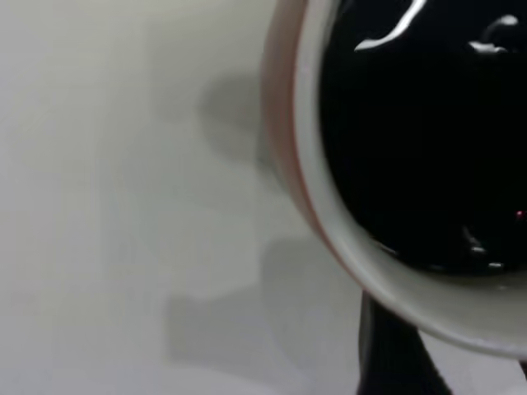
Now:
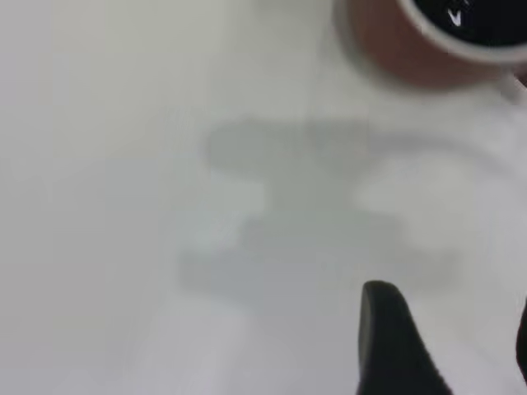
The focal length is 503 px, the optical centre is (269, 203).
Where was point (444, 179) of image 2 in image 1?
out of view
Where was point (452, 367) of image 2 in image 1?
out of view
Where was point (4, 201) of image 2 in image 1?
out of view
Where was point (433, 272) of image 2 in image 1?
out of view
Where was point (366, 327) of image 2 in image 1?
on the gripper
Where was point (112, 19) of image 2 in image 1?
out of view
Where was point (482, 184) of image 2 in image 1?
out of view
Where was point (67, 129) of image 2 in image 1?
out of view
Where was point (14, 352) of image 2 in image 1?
out of view
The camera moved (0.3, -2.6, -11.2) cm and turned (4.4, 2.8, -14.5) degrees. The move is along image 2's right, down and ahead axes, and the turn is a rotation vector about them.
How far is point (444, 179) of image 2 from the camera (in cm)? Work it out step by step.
In image 1: out of view, so can't triangulate
Depth by eye: about 28.0 cm
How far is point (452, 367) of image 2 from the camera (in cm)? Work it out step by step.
In image 1: out of view, so can't triangulate
Depth by eye: about 29.8 cm
